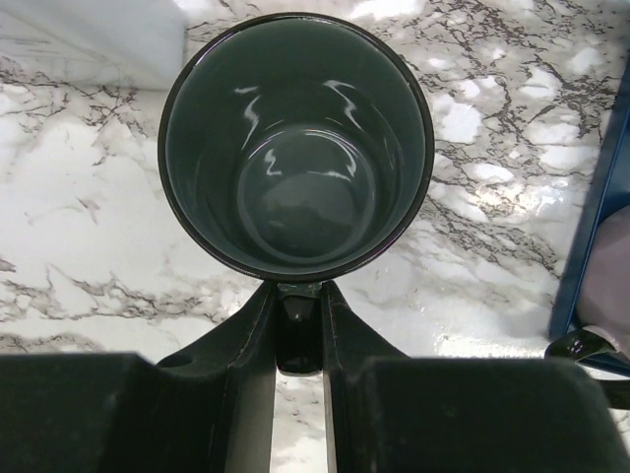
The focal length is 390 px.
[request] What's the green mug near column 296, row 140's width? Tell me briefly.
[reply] About 9.0 cm, judging by the image.
